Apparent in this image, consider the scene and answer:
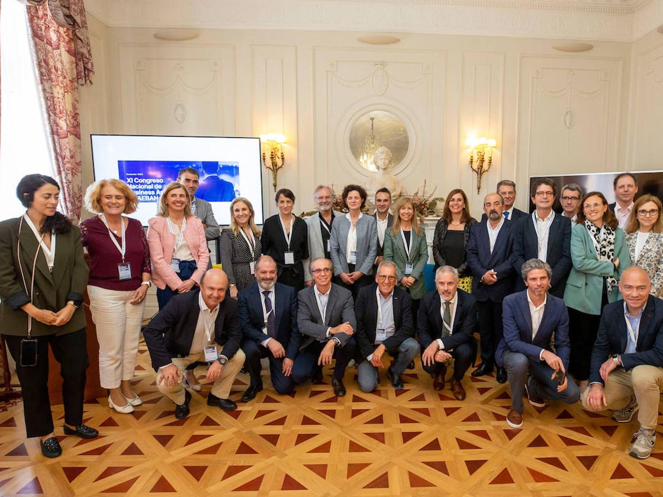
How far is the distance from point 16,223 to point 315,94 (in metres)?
4.55

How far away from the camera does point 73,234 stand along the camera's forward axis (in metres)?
2.48

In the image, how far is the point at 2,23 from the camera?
3.66 metres

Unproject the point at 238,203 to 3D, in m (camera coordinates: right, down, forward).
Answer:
(-0.82, -0.40, 3.57)

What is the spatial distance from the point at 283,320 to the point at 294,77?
404 cm

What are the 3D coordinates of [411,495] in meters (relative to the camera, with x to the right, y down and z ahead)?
(0.42, 1.29, 2.11)

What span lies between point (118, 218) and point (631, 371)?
3561 millimetres

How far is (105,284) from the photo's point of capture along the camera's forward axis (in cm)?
276

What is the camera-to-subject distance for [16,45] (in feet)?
12.5

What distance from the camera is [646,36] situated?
19.7 ft

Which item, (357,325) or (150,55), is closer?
(357,325)

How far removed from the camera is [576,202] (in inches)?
146

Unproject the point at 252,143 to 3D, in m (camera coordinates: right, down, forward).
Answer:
(-1.11, -1.47, 5.62)

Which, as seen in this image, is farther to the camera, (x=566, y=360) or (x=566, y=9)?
(x=566, y=9)

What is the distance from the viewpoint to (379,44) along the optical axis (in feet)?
19.6

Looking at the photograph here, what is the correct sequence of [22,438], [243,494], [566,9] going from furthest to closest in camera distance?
[566,9] > [22,438] > [243,494]

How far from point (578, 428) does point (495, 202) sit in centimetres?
180

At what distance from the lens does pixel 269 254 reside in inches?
152

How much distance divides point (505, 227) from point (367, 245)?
122 centimetres

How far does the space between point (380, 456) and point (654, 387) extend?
170cm

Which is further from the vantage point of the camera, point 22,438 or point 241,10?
point 241,10

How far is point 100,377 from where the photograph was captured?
2900 millimetres

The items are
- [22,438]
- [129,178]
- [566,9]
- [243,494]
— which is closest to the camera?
[243,494]
